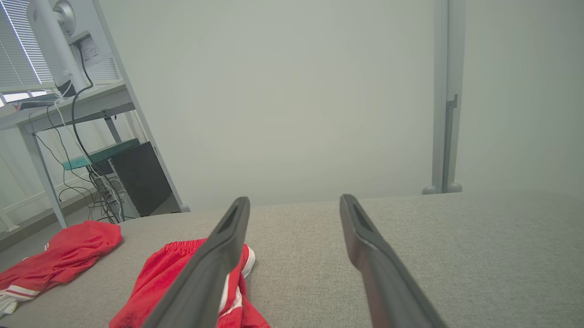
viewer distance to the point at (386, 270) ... 7 cm
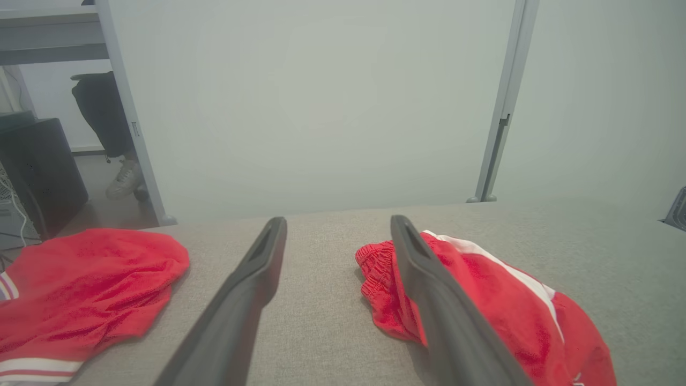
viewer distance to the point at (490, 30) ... 64 cm
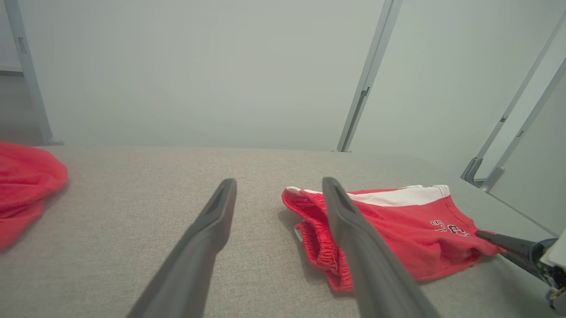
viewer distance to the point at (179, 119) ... 66 cm
